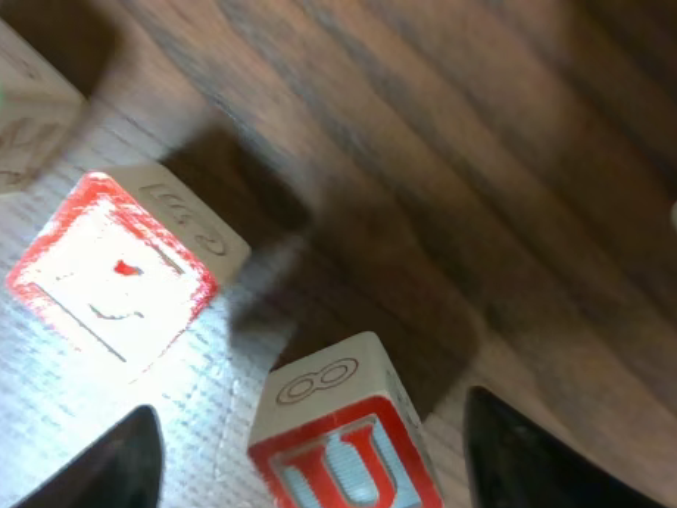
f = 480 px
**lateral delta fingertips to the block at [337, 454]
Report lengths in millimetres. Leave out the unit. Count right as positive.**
8

